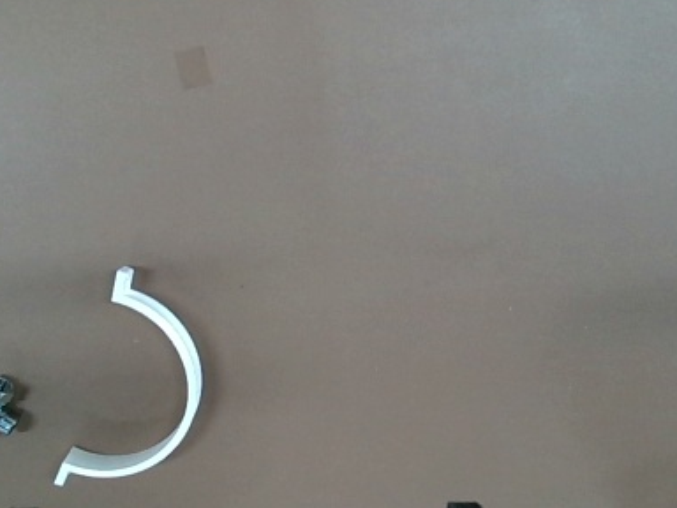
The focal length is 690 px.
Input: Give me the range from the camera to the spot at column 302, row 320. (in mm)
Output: 559 millimetres
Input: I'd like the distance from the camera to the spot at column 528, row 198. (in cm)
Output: 54.9 centimetres
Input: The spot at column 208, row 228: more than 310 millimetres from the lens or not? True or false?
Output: true
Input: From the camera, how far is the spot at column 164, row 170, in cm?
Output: 53.6 centimetres
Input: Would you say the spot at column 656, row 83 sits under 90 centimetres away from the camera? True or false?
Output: true
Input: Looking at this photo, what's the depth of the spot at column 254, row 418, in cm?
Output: 57.1 centimetres
